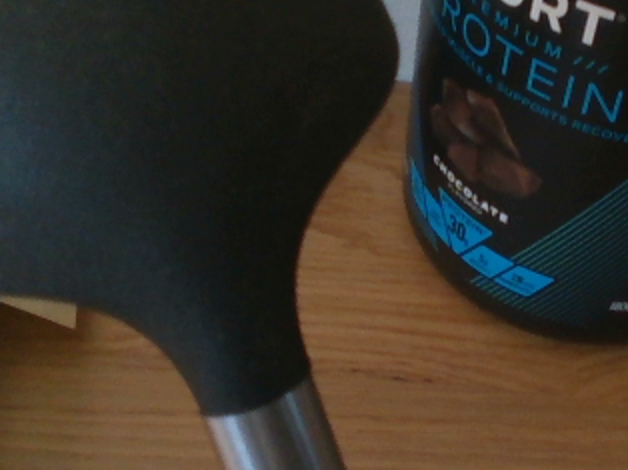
Q: camera to the surface at (x=93, y=459) distance pls
A: 36.7 centimeters.
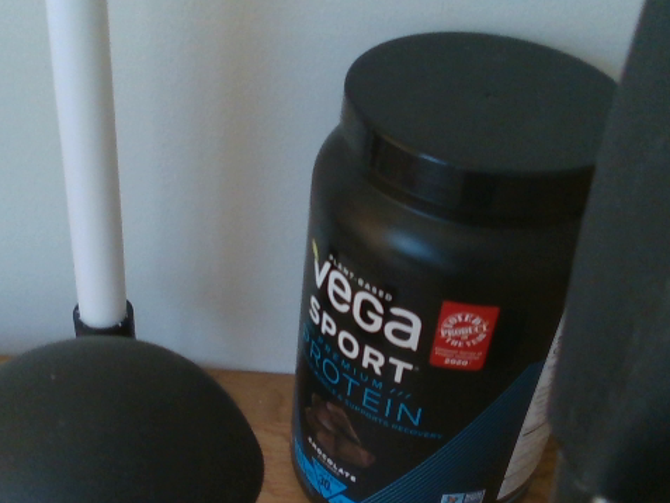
Q: camera to the surface at (x=149, y=367) distance pls
A: 19.0 centimeters.
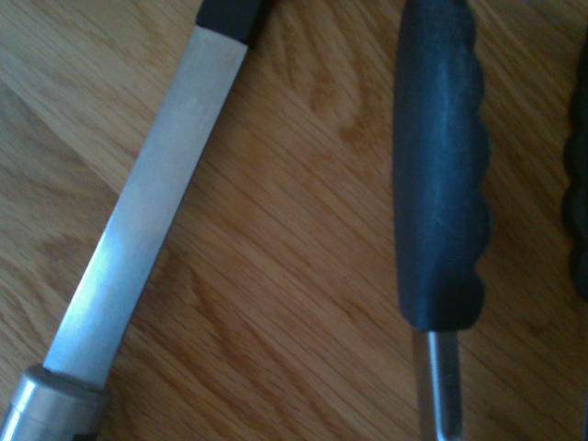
Q: camera to the surface at (x=42, y=412) distance pls
A: 12.3 centimeters.
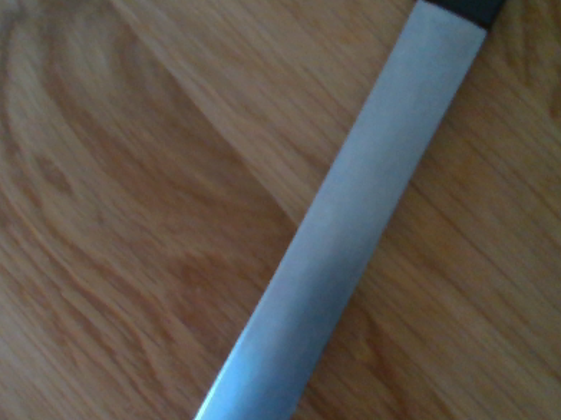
Q: camera to the surface at (x=385, y=248) distance pls
A: 16.9 centimeters.
